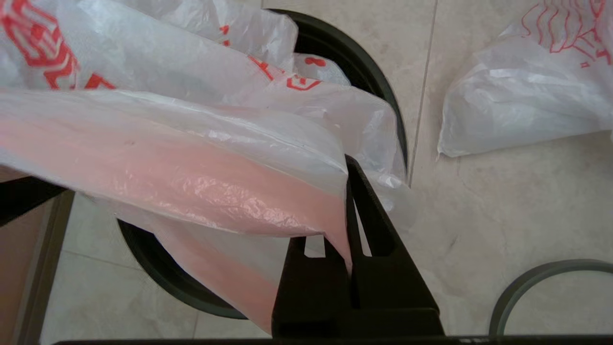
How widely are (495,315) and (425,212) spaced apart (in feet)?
0.551

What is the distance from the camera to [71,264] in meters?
0.583

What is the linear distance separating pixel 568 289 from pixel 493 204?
14.4 cm

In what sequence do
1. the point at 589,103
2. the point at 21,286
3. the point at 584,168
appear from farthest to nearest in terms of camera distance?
the point at 21,286
the point at 584,168
the point at 589,103

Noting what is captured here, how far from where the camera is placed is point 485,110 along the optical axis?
1.324 feet

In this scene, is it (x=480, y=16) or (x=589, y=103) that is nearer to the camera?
(x=589, y=103)

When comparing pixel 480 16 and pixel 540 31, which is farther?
pixel 480 16

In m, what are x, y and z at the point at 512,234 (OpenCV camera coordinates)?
(0.297, 0.087, 0.444)

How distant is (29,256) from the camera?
55.5cm

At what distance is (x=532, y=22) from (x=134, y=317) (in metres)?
0.780

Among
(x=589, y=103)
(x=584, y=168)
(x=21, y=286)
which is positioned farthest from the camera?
(x=21, y=286)

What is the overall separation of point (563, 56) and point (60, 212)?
0.829 metres

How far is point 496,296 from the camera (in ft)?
1.435

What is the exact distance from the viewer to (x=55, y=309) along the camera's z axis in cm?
57.8

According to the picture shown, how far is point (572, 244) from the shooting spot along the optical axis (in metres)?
0.428

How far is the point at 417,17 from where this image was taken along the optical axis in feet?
1.660

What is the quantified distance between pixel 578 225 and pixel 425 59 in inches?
12.86

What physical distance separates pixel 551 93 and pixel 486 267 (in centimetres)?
24.7

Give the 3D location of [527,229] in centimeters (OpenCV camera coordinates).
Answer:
(31.8, 7.9, 44.1)

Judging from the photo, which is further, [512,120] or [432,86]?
[432,86]

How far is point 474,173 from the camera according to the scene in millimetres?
464

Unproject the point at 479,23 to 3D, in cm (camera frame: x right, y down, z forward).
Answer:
(27.3, -24.0, 48.7)

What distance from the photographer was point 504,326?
1.394ft
